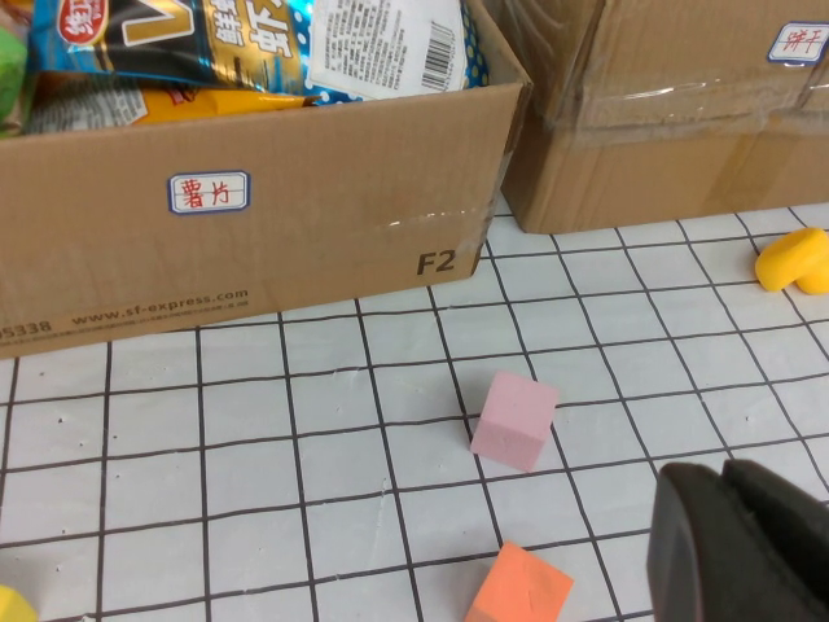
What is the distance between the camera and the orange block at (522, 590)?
Estimated at 34.0 cm.

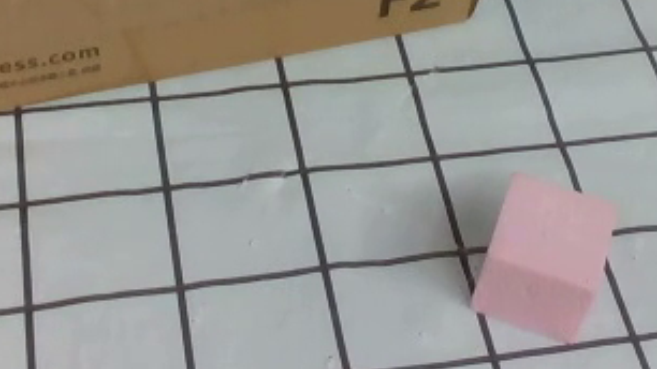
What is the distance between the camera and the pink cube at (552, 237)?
Estimated at 40.0 cm.

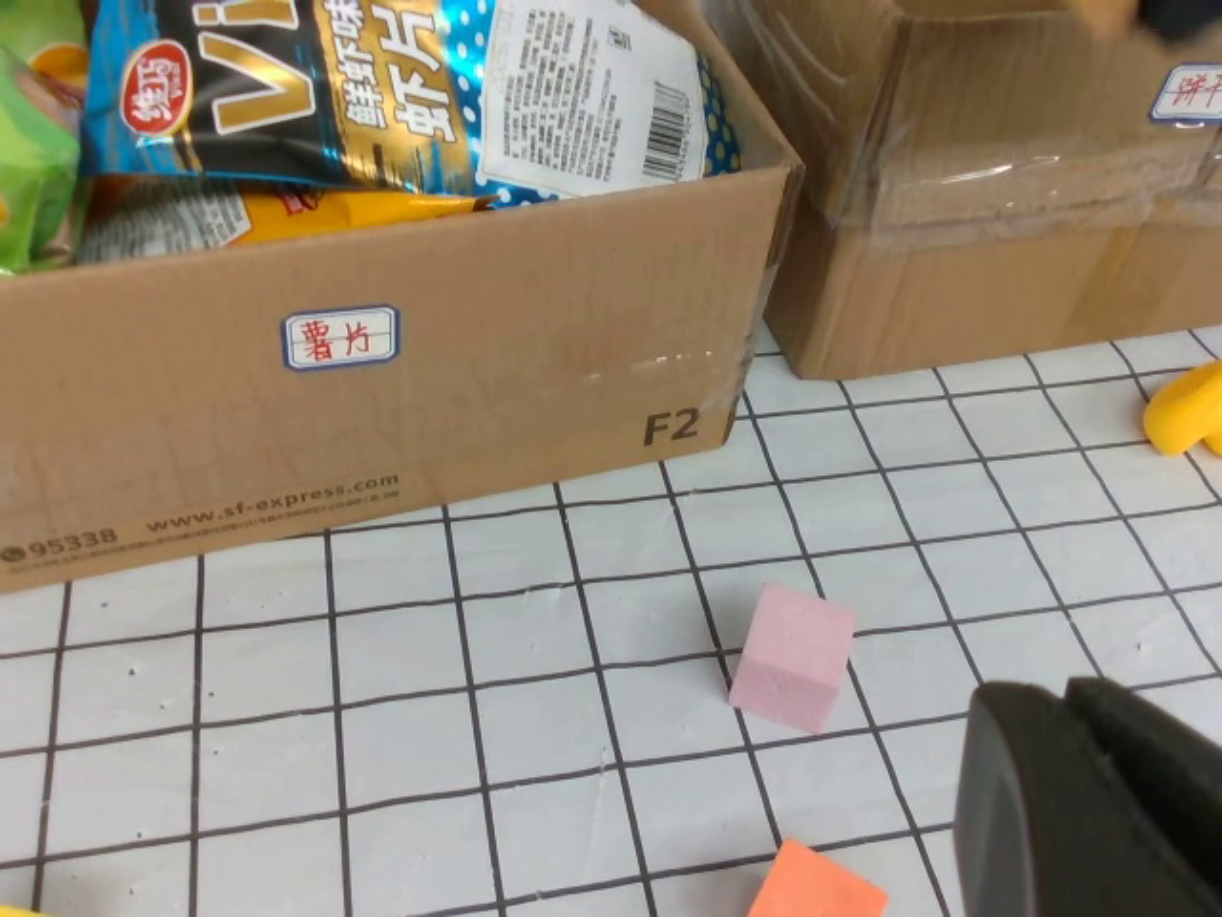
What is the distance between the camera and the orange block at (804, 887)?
Estimated at 34.3 cm.

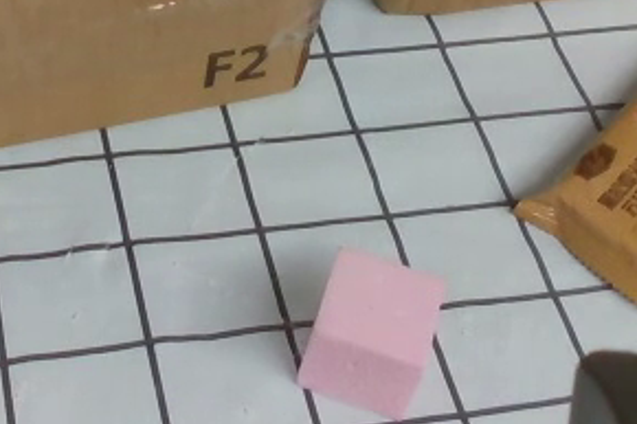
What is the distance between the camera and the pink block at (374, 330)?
Estimated at 40.1 cm.

